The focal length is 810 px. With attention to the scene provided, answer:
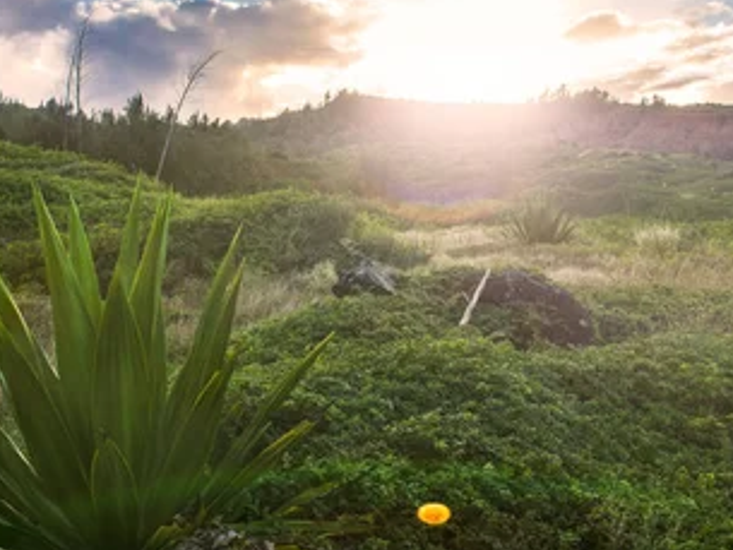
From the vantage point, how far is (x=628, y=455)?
19.0 ft

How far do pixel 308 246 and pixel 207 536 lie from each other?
44.7 ft

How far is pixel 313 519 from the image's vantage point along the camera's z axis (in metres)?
4.33

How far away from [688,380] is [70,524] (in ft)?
18.1

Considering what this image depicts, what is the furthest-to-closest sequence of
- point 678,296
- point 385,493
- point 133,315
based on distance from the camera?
point 678,296
point 385,493
point 133,315

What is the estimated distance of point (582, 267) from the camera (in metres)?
15.3

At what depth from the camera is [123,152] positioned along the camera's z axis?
32.5 metres

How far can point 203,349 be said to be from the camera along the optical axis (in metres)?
4.00

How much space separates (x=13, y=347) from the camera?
357 cm

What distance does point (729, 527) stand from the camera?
4.43 metres

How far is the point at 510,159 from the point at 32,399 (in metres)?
53.7

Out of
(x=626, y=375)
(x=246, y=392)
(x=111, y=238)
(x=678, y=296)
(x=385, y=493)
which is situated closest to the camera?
(x=385, y=493)

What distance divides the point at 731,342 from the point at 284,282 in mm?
7341

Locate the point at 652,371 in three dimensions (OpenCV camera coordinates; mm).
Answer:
(2726, 917, 7471)

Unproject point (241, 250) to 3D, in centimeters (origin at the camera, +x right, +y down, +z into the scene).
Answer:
(-229, -46, 1547)

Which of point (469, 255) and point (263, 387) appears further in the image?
point (469, 255)

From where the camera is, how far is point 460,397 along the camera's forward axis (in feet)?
20.1

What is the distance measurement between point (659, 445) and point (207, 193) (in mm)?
23864

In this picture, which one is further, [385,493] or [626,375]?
[626,375]

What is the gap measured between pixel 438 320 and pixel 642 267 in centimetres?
705

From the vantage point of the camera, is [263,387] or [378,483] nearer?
[378,483]

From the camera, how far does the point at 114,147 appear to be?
32.9 metres

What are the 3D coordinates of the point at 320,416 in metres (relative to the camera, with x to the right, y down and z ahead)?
(-0.30, 0.97, 5.62)
